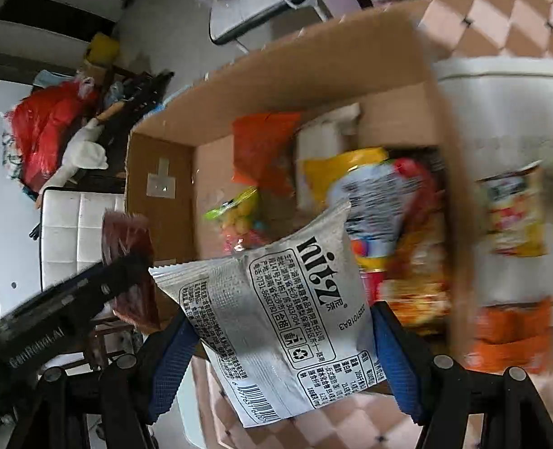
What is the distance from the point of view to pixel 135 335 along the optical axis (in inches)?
70.63

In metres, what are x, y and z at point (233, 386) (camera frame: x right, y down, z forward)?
(-0.019, 0.071, 0.106)

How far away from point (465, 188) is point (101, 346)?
6.523 ft

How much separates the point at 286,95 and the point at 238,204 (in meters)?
0.129

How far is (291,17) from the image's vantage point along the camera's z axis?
3.848ft

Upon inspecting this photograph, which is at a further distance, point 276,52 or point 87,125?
point 87,125

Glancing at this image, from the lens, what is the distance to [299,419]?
0.952 feet

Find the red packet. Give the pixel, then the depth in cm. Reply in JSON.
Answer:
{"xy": [128, 242], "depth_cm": 18.5}

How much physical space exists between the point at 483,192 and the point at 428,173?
48mm

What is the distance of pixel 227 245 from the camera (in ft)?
1.027

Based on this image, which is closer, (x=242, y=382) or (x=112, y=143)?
(x=242, y=382)

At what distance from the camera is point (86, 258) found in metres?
0.849

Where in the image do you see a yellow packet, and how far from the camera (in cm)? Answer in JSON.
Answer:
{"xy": [517, 215], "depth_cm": 15.8}

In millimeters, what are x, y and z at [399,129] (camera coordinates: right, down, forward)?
(117, -92, 237)

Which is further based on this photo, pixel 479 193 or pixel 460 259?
pixel 479 193

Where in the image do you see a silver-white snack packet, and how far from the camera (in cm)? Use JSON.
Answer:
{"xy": [277, 314], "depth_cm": 9.8}

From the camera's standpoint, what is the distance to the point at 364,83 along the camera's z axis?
23.5 centimetres

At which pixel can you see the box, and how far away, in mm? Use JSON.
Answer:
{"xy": [331, 57], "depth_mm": 199}

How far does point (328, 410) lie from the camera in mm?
270

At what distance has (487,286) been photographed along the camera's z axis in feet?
0.632

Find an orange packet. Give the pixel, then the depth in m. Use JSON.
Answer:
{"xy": [512, 332], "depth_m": 0.158}

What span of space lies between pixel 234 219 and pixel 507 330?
29.8 cm
